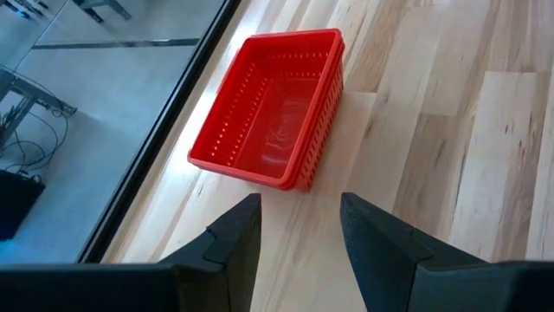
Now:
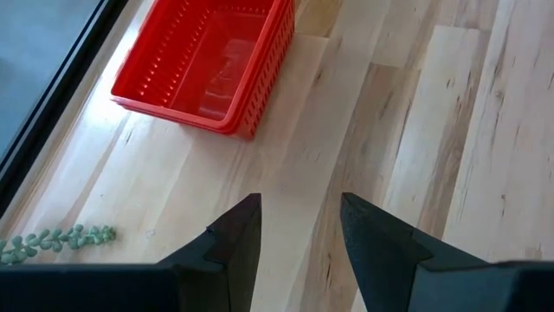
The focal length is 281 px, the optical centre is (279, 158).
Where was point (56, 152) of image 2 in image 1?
[143, 205]
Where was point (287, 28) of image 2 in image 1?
[337, 87]
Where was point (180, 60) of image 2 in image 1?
[244, 122]
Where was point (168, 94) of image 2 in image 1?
[233, 152]
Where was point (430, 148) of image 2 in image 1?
[493, 196]
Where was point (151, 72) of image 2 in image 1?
[220, 135]
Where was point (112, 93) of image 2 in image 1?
[190, 156]
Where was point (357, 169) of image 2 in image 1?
[415, 219]
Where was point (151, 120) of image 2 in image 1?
[219, 174]
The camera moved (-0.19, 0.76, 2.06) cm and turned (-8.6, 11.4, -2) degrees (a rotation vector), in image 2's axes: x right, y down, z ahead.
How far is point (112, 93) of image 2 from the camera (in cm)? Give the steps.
In image 1: (190, 156)
Lens distortion: small
Without the rotation = (190, 156) rotated by (8.6, -11.4, 2) degrees = (122, 107)
Shift in y = 107 - 93 = 14 px
Pixels from centre = 107 - 158 = -51 px
Depth = (focal length * move down - pixels from centre * move ahead) / shift = (281 * 0.76 - (-51) * 2.06) / 14 = (213.56 - (-105.06)) / 14 = 318.62 / 14 = 22.8 cm
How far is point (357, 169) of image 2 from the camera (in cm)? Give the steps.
In image 1: (415, 219)
Lens distortion: small
Without the rotation = (415, 219) rotated by (8.6, -11.4, 2) degrees = (348, 176)
Shift in x = 348 - 357 = -9 px, too small to triangulate
Estimated depth ~ 22.8 cm
